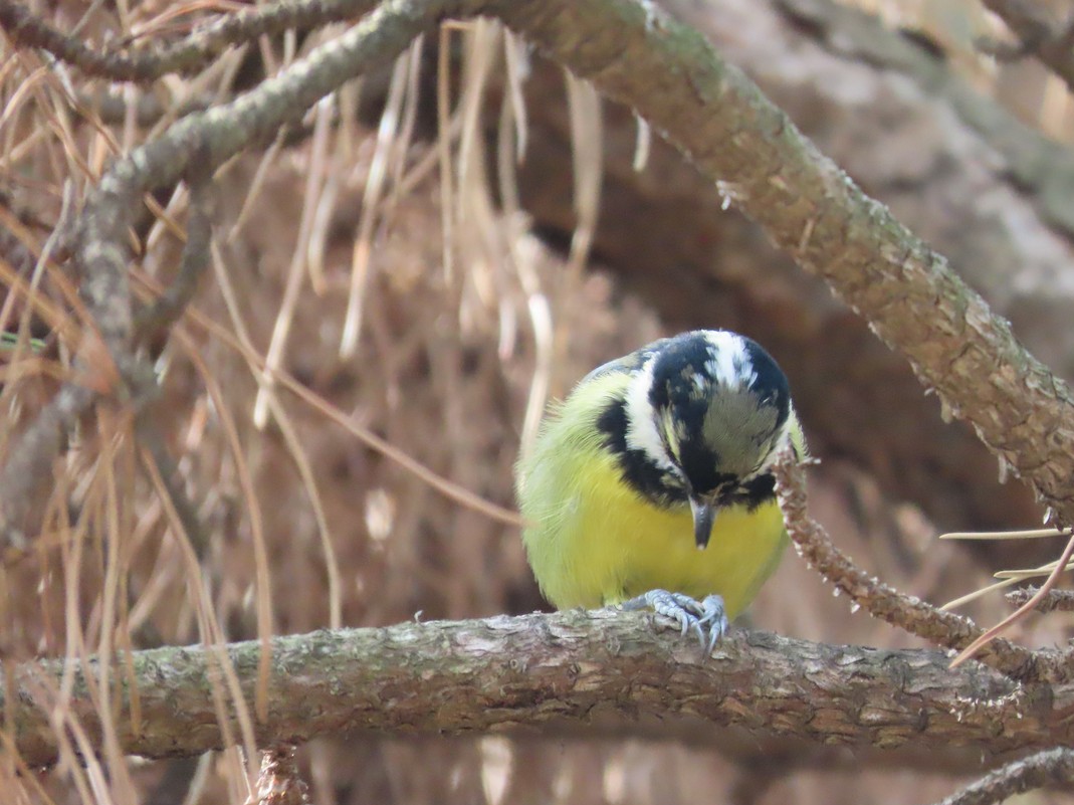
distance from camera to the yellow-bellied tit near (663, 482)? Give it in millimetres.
about 388 millimetres

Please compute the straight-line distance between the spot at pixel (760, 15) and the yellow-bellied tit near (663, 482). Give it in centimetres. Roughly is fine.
about 17 centimetres

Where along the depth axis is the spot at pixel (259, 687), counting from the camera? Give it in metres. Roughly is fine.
about 0.28 metres

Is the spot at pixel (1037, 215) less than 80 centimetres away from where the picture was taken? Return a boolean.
true

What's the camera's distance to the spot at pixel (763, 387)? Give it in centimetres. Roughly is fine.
about 39 centimetres

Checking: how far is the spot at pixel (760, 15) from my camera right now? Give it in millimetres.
about 501 millimetres

